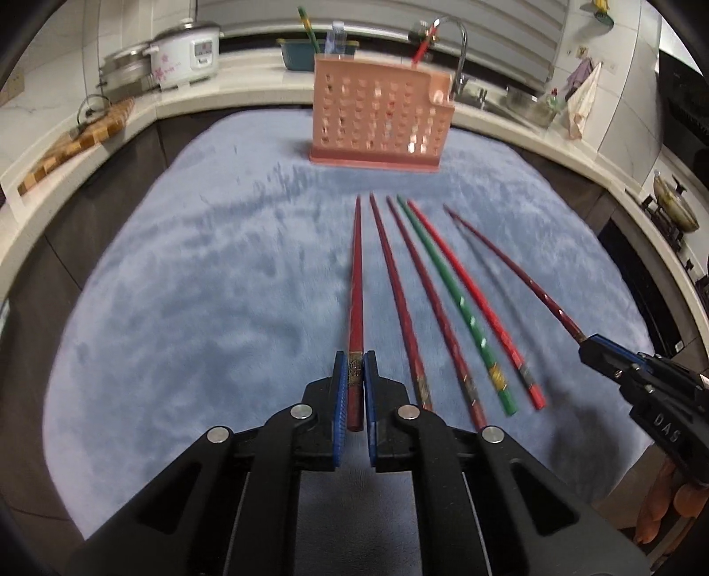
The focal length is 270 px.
Which is at less depth: the surface at 278,318 or the surface at 279,217?
(A) the surface at 278,318
(B) the surface at 279,217
Answer:
(A) the surface at 278,318
Estimate the camera's range to the surface at 278,282.
(A) 31.5 inches
(B) 15.6 inches
(C) 7.7 inches
Answer:
(C) 7.7 inches
Not the pixel distance, the real one: how far is the surface at 478,138 from the surface at 336,487?
(A) 41.4 inches
(B) 27.0 inches
Answer:
(B) 27.0 inches
Q: distance between the surface at 173,230 and the surface at 325,386?
(A) 8.9 inches
(B) 19.5 inches
(C) 4.1 inches
Answer:
(A) 8.9 inches
